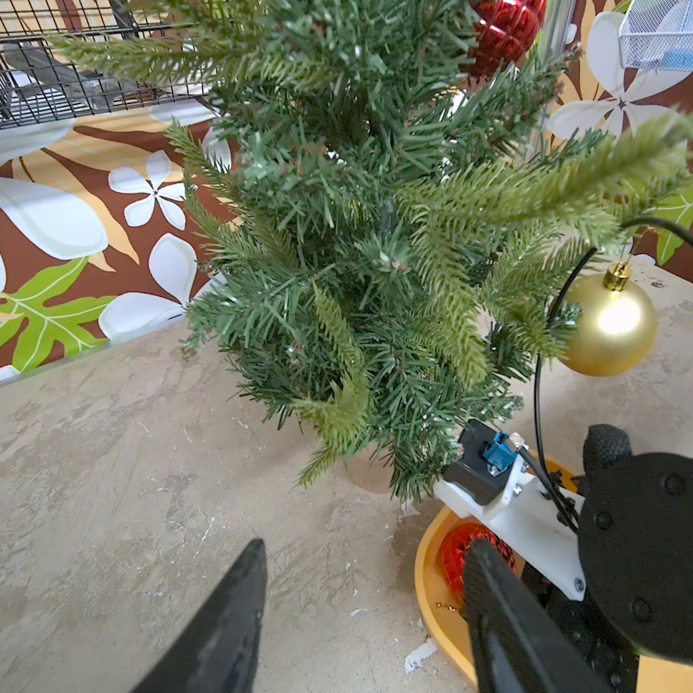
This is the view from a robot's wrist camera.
If I put my fingers on the left side of the gold bauble at <614, 335>, from the camera's view, are they between the gold bauble at <614, 335> and the tree?
Yes
After a horizontal flip of this frame, like a selfie preview, where would the gold bauble at <614, 335> appear: left or right?
Left
If the camera faces along -z, as in OpenGL, which would have the smaller z coordinate, the tree or the red bauble at <457, 532>?
The red bauble
Should the photographer's focus distance for the tree be set nearer or farther compared with that for the red bauble at <457, 532>?
Nearer
If I slice the image with a vertical cut through the gripper, which piece, left or right, would contain the red bauble at <457, 532>?
Right
After mirroring the image top-to-bottom, on which side of the gripper, right or left, would the red bauble at <457, 532> sit?
Right
